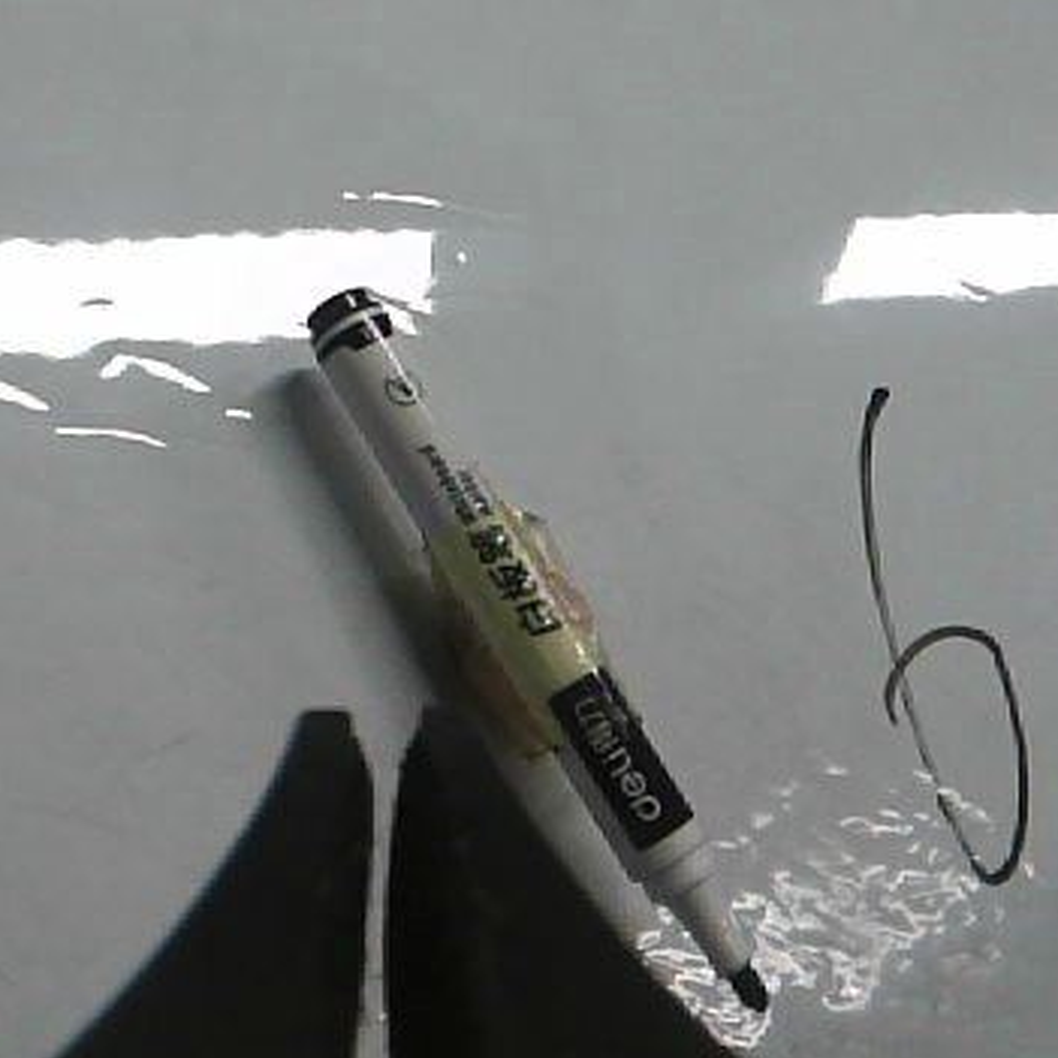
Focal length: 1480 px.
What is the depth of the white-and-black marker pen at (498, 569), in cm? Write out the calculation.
Actual size ≈ 14.2 cm
Edge pixels: (329, 302), (768, 995)
Size in the image = sqrt((768 - 329)^2 + (995 - 302)^2) = 820 px
Distance = focal length * actual size / size in the image = 1480 * 14.2 / 820 = 25.6 cm
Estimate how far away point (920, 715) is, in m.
0.29
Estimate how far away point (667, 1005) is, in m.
0.08
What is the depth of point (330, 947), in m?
0.08
